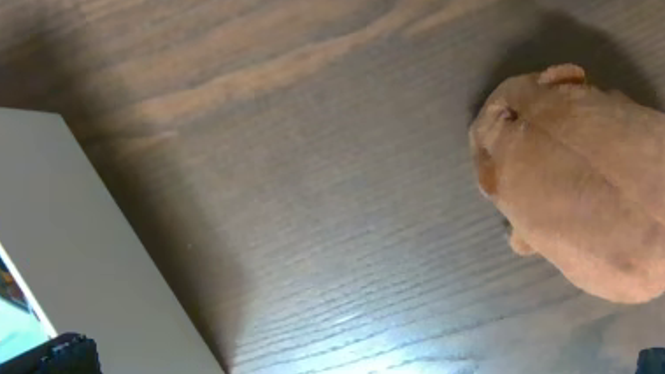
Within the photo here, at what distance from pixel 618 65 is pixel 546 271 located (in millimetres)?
115

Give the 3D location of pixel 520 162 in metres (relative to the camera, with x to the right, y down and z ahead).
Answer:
(0.080, -0.010, 0.237)

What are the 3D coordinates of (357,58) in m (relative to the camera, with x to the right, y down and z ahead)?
(0.014, -0.070, 0.312)

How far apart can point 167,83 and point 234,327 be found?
14.5 cm

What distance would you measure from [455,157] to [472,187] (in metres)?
0.02

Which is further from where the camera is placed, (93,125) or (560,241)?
(93,125)

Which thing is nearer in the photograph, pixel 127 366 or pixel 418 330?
pixel 127 366

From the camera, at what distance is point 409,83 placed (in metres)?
0.31

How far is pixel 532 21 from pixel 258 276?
0.20m

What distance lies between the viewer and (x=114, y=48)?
0.33 metres

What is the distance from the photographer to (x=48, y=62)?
1.115 ft

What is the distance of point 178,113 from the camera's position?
329mm

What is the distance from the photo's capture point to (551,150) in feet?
0.75

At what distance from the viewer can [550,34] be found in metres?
0.30

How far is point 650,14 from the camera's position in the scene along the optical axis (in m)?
0.29

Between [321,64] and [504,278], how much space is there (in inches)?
6.07

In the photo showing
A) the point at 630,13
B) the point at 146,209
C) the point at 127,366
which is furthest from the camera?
the point at 146,209

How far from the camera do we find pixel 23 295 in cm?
27.5

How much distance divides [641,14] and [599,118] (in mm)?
104

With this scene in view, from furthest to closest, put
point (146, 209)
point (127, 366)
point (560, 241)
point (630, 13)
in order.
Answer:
1. point (146, 209)
2. point (630, 13)
3. point (127, 366)
4. point (560, 241)

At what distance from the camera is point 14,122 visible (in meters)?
0.29

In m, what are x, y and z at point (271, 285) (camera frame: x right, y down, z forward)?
(-0.034, 0.056, 0.326)

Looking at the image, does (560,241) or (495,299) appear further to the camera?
(495,299)
